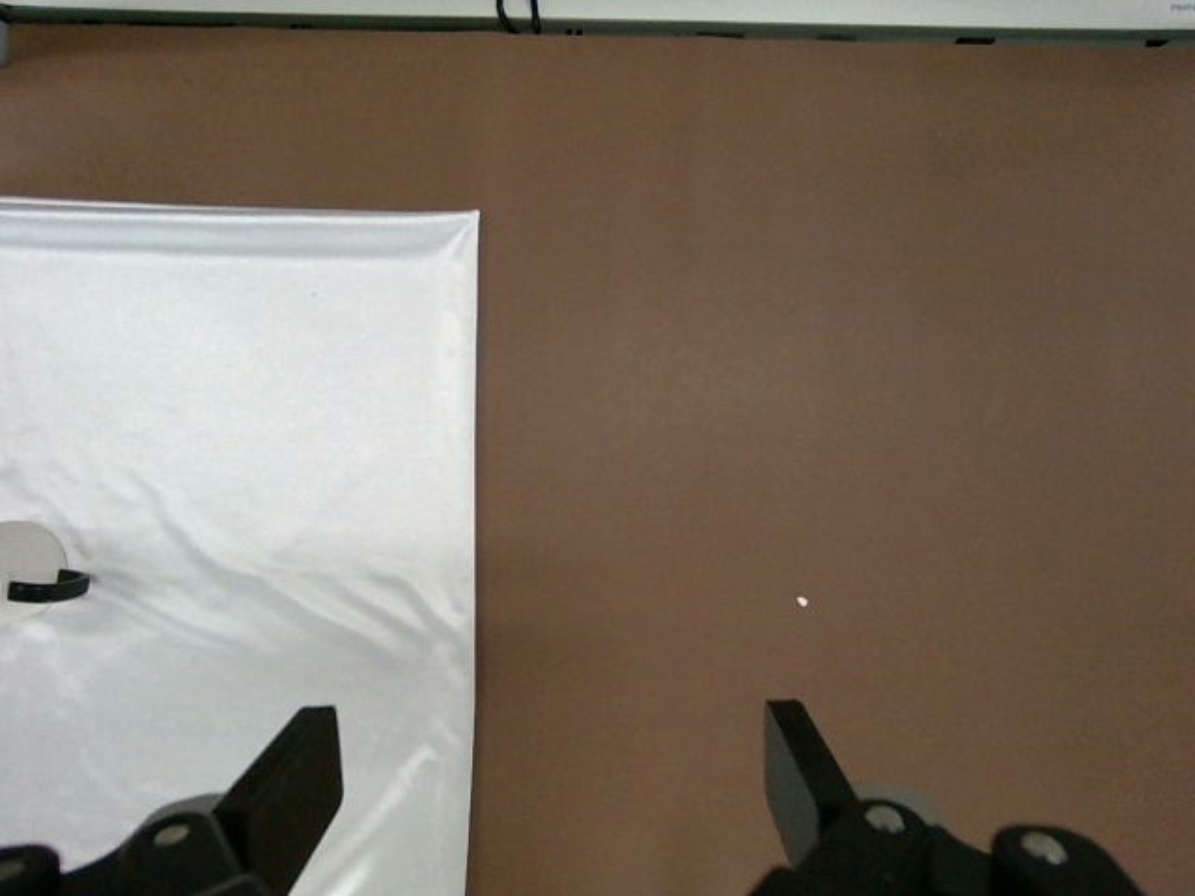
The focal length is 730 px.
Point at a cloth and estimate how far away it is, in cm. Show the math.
Pixel: (226, 409)
Edge pixels: (64, 546), (473, 548)
Apparent span = sqrt((473 - 64)^2 + (548 - 546)^2) = 409 px
Real span ≈ 36.9 cm
Distance from the camera = focal length * real span / apparent span = 730 * 36.9 / 409 = 65.9 cm
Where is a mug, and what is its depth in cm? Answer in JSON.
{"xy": [21, 555], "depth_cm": 64.1}
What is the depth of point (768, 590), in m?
0.67
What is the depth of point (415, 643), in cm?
65.6
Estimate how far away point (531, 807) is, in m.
0.66
